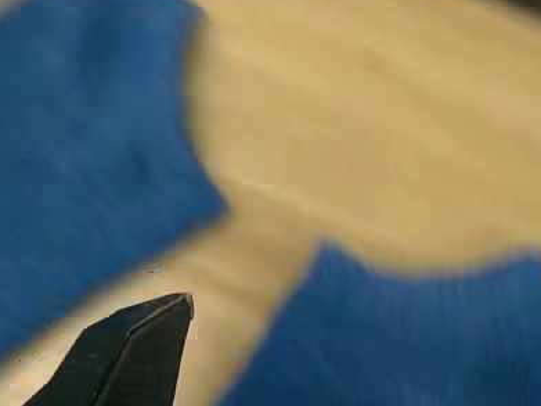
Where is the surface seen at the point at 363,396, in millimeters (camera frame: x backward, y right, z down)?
(-134, 24, 50)

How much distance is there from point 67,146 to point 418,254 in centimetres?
10.9

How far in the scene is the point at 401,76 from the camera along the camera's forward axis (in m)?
0.186

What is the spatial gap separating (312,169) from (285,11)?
0.201 ft

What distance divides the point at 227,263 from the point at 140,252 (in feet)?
0.080

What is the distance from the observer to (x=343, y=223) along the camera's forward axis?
16.3 cm

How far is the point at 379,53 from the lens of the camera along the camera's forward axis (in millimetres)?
189

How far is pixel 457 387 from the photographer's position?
13.7 cm

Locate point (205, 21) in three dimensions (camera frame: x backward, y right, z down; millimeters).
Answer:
(-190, -21, -61)

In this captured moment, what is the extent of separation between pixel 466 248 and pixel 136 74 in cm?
11.8

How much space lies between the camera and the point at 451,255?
160 millimetres

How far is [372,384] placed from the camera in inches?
5.37

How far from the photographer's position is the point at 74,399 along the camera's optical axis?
67mm

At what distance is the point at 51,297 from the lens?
0.148 metres

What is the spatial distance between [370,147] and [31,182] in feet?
0.334

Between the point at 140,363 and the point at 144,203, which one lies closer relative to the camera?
the point at 140,363

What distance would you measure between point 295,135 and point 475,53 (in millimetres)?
77

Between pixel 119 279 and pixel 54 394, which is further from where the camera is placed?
pixel 119 279

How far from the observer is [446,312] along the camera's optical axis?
5.83 inches

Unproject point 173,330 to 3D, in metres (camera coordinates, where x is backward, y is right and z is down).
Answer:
(-0.095, -0.017, 0.022)

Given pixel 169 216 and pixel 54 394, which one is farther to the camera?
pixel 169 216
